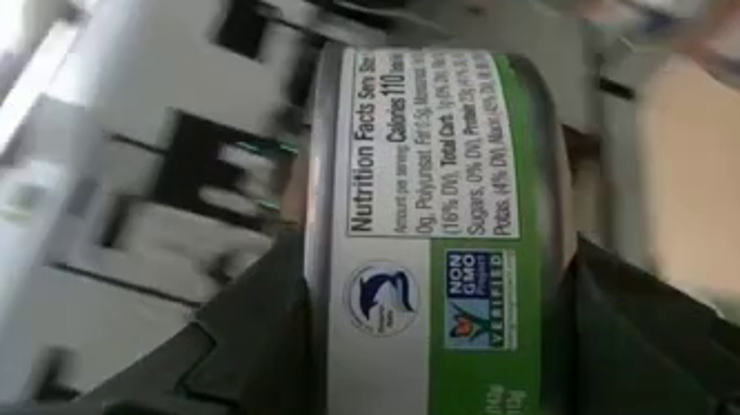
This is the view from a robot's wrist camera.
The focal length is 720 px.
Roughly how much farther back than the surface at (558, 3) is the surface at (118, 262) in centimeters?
354.2 centimetres

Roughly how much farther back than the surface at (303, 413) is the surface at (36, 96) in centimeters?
377.3 centimetres

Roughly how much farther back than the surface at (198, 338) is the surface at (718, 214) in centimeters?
25.6 centimetres

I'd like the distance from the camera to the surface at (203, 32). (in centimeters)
411.5 centimetres

